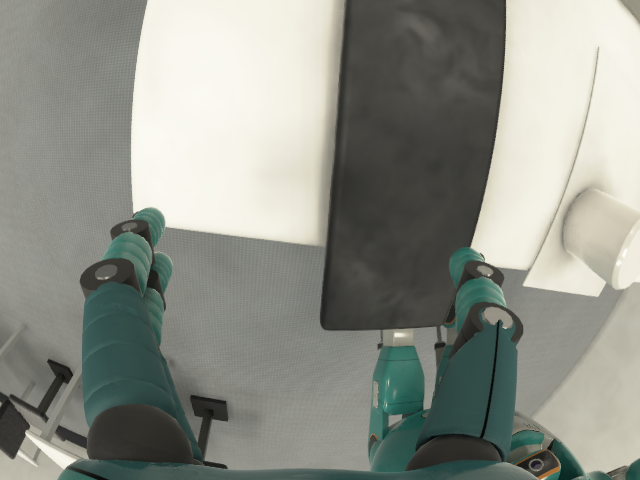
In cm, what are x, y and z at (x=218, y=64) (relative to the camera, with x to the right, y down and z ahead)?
(-7.4, -12.8, 17.9)

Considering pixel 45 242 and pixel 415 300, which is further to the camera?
pixel 45 242

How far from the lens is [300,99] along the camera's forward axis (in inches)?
7.70

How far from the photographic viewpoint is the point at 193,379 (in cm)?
139.1

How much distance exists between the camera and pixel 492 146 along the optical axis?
19.6 cm

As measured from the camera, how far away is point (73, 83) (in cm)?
71.9

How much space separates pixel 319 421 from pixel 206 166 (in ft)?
6.11

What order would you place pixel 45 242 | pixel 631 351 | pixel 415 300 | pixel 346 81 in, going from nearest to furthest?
pixel 346 81
pixel 415 300
pixel 45 242
pixel 631 351

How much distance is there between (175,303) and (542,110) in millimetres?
1337

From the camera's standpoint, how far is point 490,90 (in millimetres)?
175

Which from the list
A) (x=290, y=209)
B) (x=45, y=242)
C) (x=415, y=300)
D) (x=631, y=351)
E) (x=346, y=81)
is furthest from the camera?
(x=631, y=351)

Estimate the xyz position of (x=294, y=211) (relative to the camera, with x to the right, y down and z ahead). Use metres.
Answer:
(-0.020, -0.023, 0.233)

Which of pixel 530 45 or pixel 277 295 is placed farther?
pixel 277 295

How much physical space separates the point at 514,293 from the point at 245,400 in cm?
159.2

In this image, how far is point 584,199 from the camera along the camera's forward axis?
8.82 inches

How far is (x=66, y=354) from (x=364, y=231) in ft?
7.11

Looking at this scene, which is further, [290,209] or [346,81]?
[290,209]

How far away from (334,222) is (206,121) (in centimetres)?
12.4

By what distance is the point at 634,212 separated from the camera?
16.6 centimetres

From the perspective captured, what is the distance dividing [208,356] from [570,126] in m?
1.53

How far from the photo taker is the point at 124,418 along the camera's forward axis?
0.106ft

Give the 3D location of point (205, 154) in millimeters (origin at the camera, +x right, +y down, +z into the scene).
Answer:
(-88, -66, 208)

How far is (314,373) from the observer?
1394 mm
